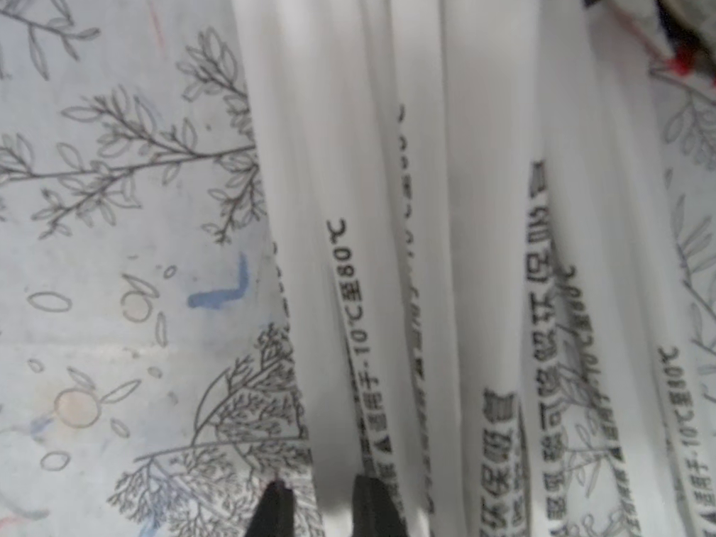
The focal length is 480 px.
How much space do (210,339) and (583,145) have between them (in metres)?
0.076

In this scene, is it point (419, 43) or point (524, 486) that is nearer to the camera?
point (419, 43)

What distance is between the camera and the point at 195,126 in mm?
81

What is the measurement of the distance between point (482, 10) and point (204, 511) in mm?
107

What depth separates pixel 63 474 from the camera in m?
0.101

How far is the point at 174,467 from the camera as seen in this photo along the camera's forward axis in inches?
4.06

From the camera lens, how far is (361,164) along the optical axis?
0.080 metres

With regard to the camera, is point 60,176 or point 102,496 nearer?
point 60,176

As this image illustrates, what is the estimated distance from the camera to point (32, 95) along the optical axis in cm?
7.6

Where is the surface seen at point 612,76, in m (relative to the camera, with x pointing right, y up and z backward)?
(0.043, 0.031, -0.083)

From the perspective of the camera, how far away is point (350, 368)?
0.092 meters

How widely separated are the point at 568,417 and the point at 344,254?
0.210 feet

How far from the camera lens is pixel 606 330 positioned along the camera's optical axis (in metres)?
0.096

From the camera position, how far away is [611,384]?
0.101m

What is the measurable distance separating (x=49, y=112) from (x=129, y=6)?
22 mm

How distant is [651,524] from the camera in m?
0.113

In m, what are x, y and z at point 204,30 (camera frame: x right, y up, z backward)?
(-0.026, 0.037, -0.076)

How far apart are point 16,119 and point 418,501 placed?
100 millimetres

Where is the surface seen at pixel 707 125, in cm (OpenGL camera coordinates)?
(6.5, 2.5, -9.2)

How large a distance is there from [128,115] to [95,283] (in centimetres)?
3.1
